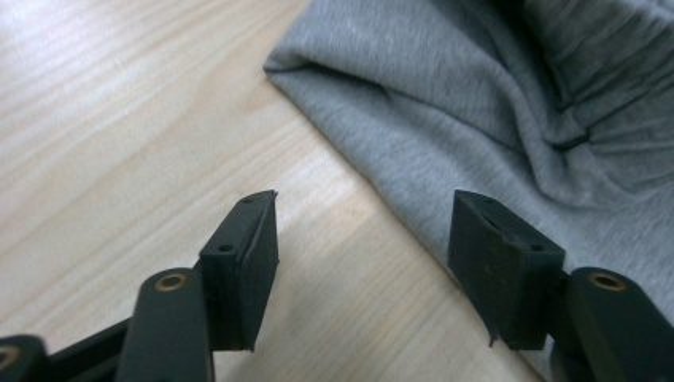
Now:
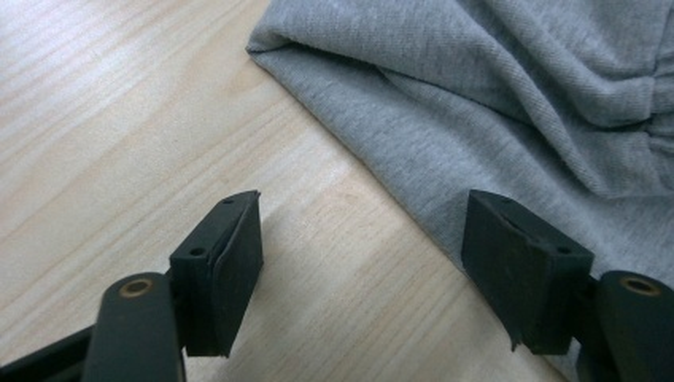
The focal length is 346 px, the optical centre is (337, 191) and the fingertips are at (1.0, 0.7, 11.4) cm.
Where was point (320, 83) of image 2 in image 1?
[332, 105]
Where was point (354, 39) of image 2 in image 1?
[372, 60]
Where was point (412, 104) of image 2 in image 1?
[415, 129]
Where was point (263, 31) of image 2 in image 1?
[283, 50]
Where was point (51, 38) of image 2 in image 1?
[72, 46]
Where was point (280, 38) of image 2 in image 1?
[299, 59]
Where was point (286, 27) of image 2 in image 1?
[307, 48]
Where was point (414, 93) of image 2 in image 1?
[419, 118]
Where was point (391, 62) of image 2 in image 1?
[405, 83]
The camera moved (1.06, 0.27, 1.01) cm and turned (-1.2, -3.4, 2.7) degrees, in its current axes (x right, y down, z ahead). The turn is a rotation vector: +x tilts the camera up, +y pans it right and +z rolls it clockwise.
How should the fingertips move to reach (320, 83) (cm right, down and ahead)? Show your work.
Same point in image 1: (332, 105)
Lens distortion: small
With the camera's turn undone = (332, 105) rotated by (1.2, 3.4, -2.7) degrees = (348, 97)
Disparity in x = 348 - 320 = 28 px
Pixels from centre = 348 - 337 = 11 px
Depth = (focal length * move right - pixels from centre * move ahead) / disparity = (346 * 1.06 - 11 * 1.01) / 28 = (366.76 - 11.11) / 28 = 355.65 / 28 = 12.7 cm
Right of the camera = (x - centre x) * depth / focal length = (320 - 337) * 12.7 / 346 = -0.6 cm
Down from the camera = (y - centre y) * depth / focal length = (83 - 191) * 12.7 / 346 = -4.0 cm
From the fingertips = (right, down, depth) - fingertips = (-0.6, -4.0, 12.7) - (1.0, 0.7, 11.4) = (-1.6, -4.7, 1.3) cm
Between the fingers? no
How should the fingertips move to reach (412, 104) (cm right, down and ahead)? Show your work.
Same point in image 1: (415, 129)
Lens distortion: small
With the camera's turn undone = (415, 129) rotated by (1.2, 3.4, -2.7) degrees = (434, 116)
Disparity in x = 434 - 412 = 22 px
Pixels from centre = 434 - 337 = 97 px
Depth = (focal length * move right - pixels from centre * move ahead) / disparity = (346 * 1.06 - 97 * 1.01) / 22 = (366.76 - 97.97) / 22 = 268.79 / 22 = 12.2 cm
Right of the camera = (x - centre x) * depth / focal length = (412 - 337) * 12.2 / 346 = 2.6 cm
Down from the camera = (y - centre y) * depth / focal length = (104 - 191) * 12.2 / 346 = -3.1 cm
From the fingertips = (right, down, depth) - fingertips = (2.6, -3.1, 12.2) - (1.0, 0.7, 11.4) = (1.6, -3.8, 0.8) cm
Between the fingers? no
